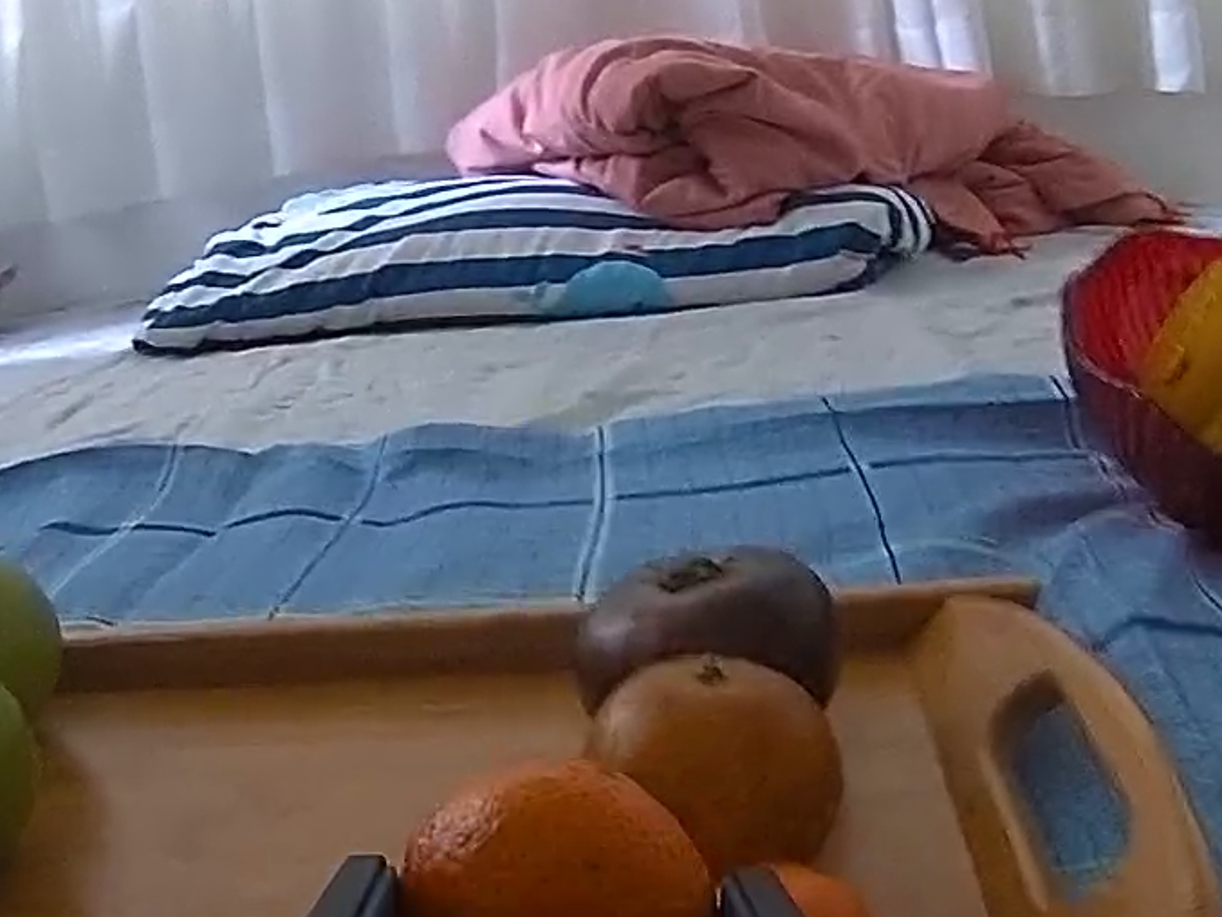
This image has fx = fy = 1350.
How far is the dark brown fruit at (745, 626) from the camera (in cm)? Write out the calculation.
Physical size ≈ 6.4 cm
Edge pixels: (578, 633), (836, 623)
Apparent size = sqrt((836 - 578)^2 + (633 - 623)^2) = 258 px
Distance from the camera = focal length * physical size / apparent size = 1350 * 6.4 / 258 = 33.5 cm
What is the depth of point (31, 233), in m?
1.74
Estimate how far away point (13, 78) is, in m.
1.69
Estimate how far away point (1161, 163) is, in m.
1.58
